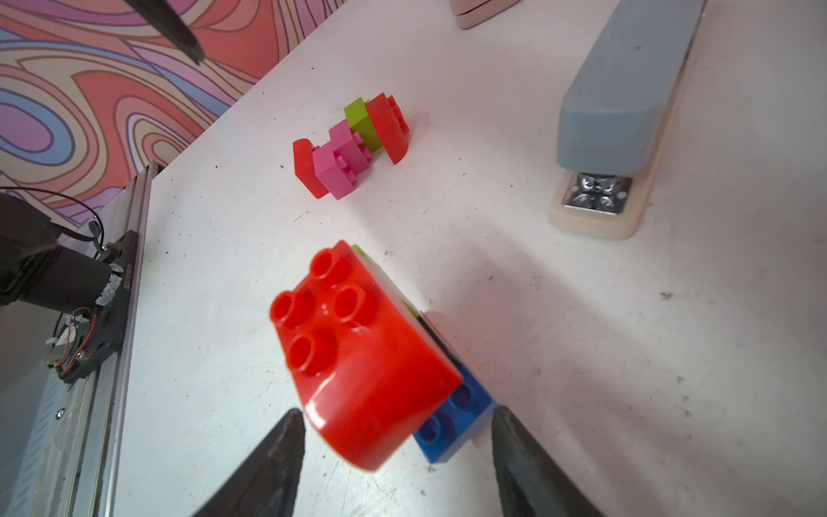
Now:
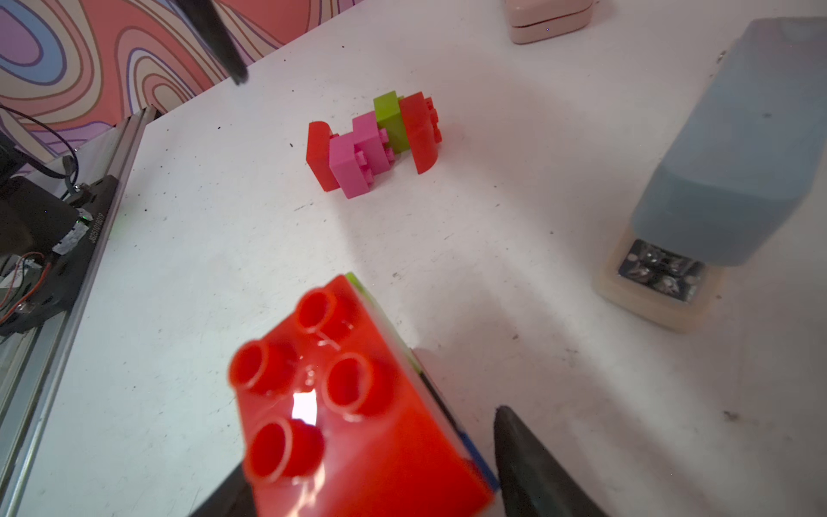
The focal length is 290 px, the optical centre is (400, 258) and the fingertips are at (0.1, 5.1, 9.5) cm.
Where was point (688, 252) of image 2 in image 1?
[599, 169]
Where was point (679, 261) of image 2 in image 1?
[611, 182]
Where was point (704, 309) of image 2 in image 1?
[639, 216]
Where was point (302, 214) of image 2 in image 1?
[300, 223]
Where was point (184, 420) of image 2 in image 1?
[233, 410]
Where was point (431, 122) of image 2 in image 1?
[395, 116]
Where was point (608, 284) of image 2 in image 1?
[559, 216]
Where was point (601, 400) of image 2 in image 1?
[565, 308]
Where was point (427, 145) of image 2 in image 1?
[397, 137]
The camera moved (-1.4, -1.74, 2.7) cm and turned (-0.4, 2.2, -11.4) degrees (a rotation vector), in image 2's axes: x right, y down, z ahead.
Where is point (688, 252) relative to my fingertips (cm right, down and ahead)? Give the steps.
Match in image 1: (599, 169)
Lens distortion: small
Without the rotation = (599, 169) rotated by (0.4, -2.2, 11.4) degrees = (597, 208)
Parallax in x = 597 − 688 = -91 px
Pixels from centre = 597 − 400 = 197 px
Depth = (focal length × move right − pixels from centre × move ahead) ÷ parallax = (290 × (-1.4) − 197 × 2.7) ÷ (-91) = (-406 − 531.9) ÷ (-91) = -937.9 ÷ (-91) = 10.3 cm
Right of the camera = (x − centre x) × depth ÷ focal length = (688 − 400) × 10.3 ÷ 290 = 10.2 cm
Down from the camera = (y − centre y) × depth ÷ focal length = (252 − 258) × 10.3 ÷ 290 = -0.2 cm
Offset = (right, down, depth) − fingertips = (10.2, -0.2, 10.3) − (0.1, 5.1, 9.5) = (10.1, -5.3, 0.8) cm
Would closing now pinch that exact spot? no
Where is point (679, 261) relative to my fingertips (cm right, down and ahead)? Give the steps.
Match in image 1: (611, 182)
Lens distortion: small
Without the rotation = (611, 182) rotated by (0.4, -2.2, 11.4) degrees = (605, 223)
Parallax in x = 605 − 679 = -74 px
Pixels from centre = 605 − 400 = 205 px
Depth = (focal length × move right − pixels from centre × move ahead) ÷ parallax = (290 × (-1.4) − 205 × 2.7) ÷ (-74) = (-406 − 553.5) ÷ (-74) = -959.5 ÷ (-74) = 13.0 cm
Right of the camera = (x − centre x) × depth ÷ focal length = (679 − 400) × 13.0 ÷ 290 = 12.5 cm
Down from the camera = (y − centre y) × depth ÷ focal length = (261 − 258) × 13.0 ÷ 290 = 0.1 cm
Offset = (right, down, depth) − fingertips = (12.5, 0.1, 13.0) − (0.1, 5.1, 9.5) = (12.4, -5.0, 3.5) cm
Would closing now pinch that exact spot? no
